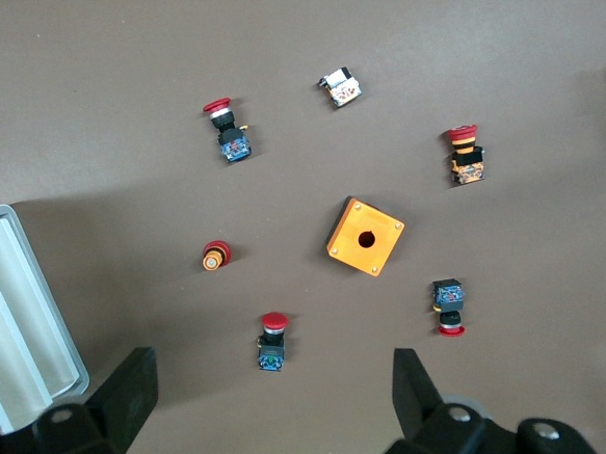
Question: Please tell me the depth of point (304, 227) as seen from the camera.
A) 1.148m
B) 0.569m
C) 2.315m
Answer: B

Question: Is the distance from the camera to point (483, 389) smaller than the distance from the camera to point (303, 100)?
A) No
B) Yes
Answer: A

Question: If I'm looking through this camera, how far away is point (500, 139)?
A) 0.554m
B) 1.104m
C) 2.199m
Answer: A

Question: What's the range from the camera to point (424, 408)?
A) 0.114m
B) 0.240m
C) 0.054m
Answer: A

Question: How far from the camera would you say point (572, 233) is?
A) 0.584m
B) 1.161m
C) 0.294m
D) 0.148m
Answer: A

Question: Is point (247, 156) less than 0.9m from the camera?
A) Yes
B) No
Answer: A

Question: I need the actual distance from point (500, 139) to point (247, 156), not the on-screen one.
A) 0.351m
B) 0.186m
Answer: A

